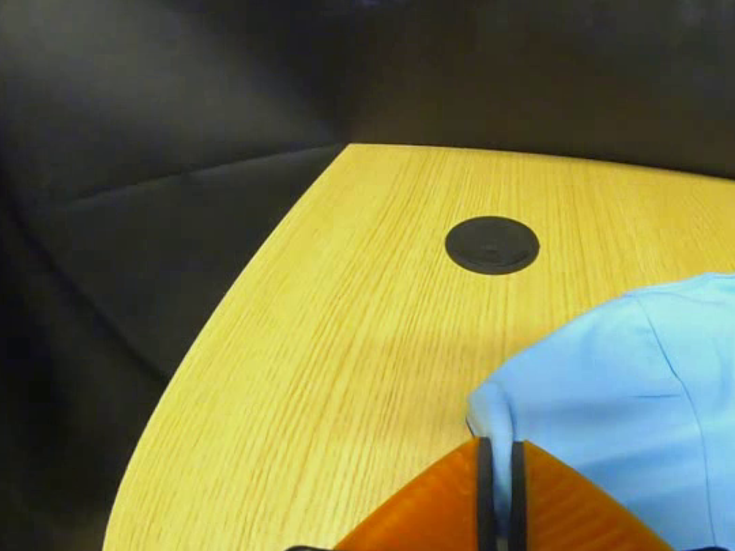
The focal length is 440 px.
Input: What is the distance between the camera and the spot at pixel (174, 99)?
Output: 11.6 inches
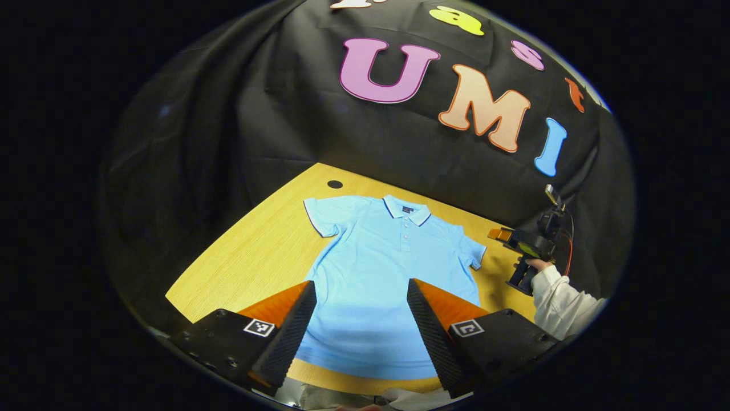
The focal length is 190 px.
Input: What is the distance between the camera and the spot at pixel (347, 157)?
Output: 25.1 inches
